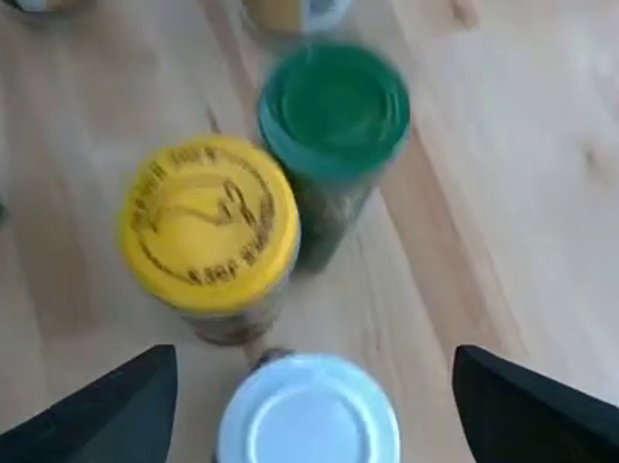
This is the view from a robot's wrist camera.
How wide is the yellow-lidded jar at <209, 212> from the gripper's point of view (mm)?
49

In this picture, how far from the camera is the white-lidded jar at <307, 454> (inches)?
4.8

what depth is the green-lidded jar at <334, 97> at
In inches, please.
5.7

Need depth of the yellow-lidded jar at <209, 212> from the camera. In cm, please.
13.4

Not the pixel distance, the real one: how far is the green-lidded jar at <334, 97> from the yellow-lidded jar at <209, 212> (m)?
0.049

